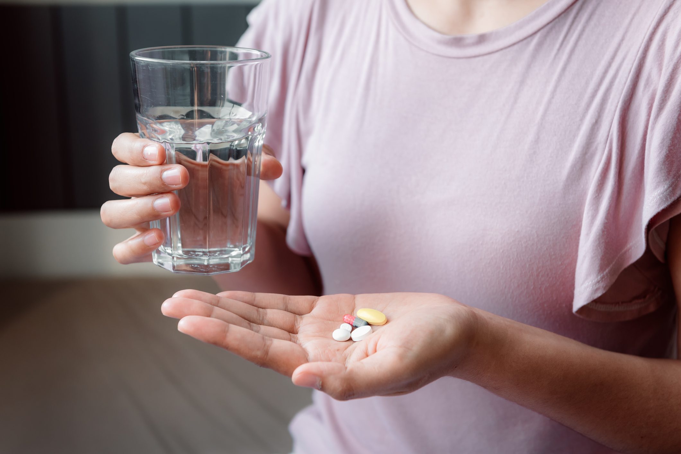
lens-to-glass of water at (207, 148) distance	52.6 cm
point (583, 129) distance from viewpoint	54.7 cm
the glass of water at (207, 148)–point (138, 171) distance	4.2 cm
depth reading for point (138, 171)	51.4 cm
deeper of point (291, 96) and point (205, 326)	point (291, 96)
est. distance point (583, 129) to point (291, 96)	21.5 cm
